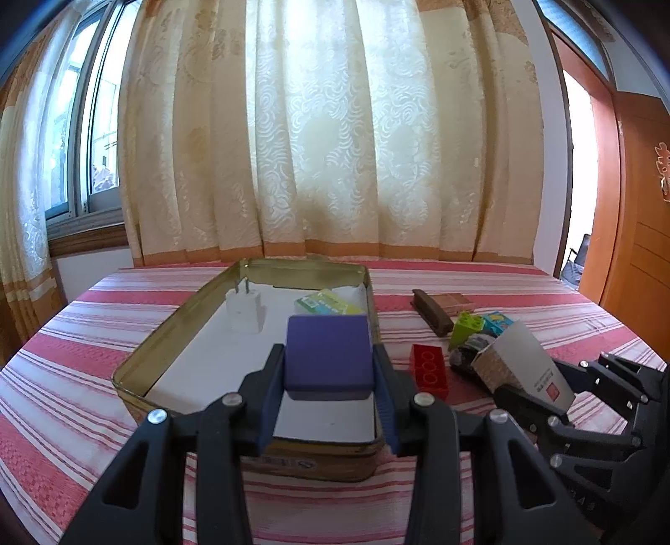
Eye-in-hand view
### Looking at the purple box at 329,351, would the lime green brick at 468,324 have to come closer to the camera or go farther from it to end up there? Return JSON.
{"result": "closer"}

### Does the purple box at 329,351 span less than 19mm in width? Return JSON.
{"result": false}

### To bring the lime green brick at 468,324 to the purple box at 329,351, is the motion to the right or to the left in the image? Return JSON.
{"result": "left"}

